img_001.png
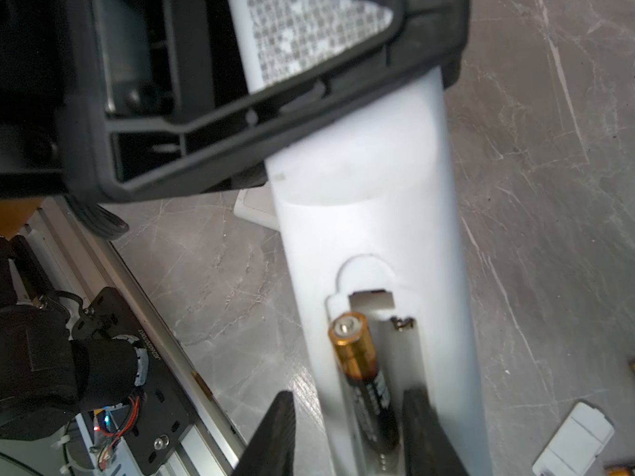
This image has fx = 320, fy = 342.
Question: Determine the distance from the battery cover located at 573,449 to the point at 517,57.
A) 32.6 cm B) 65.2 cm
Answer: A

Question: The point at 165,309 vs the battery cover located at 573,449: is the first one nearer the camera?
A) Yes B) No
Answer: B

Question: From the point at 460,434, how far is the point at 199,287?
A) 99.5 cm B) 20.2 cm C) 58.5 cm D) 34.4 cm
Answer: D

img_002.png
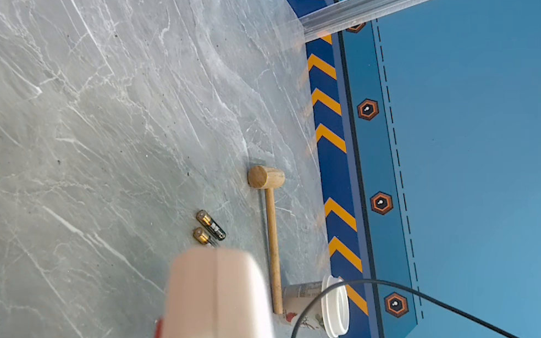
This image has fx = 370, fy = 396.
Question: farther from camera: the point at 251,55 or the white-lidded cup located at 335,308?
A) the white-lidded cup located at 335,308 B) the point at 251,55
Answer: B

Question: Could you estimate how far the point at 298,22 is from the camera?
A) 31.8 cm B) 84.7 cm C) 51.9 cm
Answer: B

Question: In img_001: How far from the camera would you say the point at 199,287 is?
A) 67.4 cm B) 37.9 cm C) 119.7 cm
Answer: B

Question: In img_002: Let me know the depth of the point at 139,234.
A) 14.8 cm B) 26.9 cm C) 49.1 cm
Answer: B

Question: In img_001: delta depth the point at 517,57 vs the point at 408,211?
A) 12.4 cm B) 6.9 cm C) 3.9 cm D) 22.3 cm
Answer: D

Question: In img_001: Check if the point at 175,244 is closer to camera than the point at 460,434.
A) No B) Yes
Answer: A

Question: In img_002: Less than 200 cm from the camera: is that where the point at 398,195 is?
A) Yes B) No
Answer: A

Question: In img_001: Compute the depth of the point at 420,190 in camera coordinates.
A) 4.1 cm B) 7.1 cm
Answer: B

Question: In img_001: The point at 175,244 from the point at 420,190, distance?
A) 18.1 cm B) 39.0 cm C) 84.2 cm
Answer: B

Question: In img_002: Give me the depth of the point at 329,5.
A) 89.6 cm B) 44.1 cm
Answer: A

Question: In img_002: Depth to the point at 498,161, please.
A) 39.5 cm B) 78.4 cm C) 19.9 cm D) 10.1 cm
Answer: B

